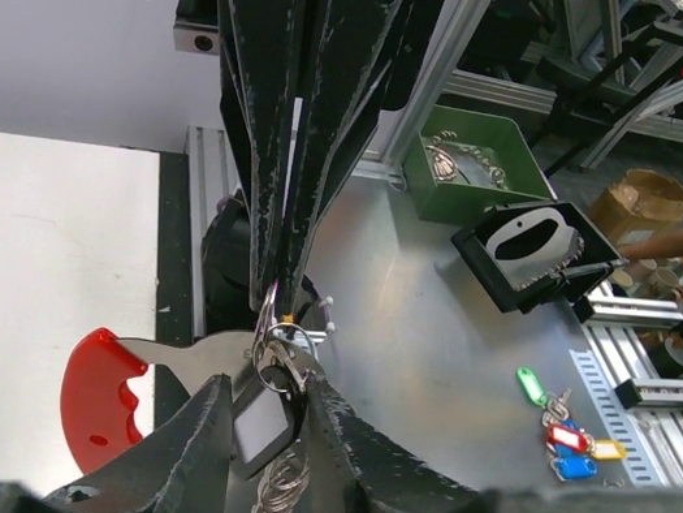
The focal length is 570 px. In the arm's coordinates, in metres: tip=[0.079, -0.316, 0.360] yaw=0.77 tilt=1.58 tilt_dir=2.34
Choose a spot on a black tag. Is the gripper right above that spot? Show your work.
Black tag: pixel (263, 427)
Where the gripper would land: (270, 390)
Error right in the picture ≈ 0.001 m
Error up in the picture ≈ -0.006 m
Picture right, in the arm's axes = (cos(yaw), sin(yaw)) = (cos(0.77), sin(0.77)) = (0.718, 0.696)
Picture up, in the arm's axes = (-sin(yaw), cos(yaw)) = (-0.696, 0.718)
Move = error right · picture right + error up · picture up = 0.001 · (0.718, 0.696) + (-0.006) · (-0.696, 0.718) = (0.005, -0.004) m
New position = tip + move = (0.079, -0.316) + (0.005, -0.004) = (0.084, -0.320) m
Distance to move = √(0.005² + (-0.004)²) = 0.006 m
Lined up (within 0.02 m)? 0.006 < 0.02, so yes
